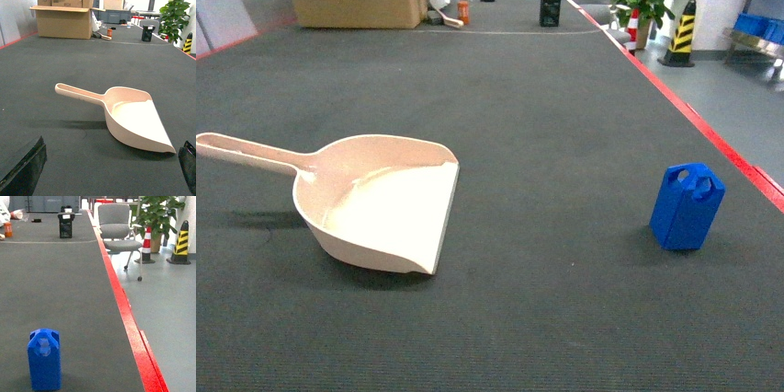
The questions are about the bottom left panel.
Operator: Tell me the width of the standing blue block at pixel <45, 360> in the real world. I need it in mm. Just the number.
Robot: 46
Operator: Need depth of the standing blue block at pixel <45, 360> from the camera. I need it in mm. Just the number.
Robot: 379
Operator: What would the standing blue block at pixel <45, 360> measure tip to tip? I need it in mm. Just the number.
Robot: 100
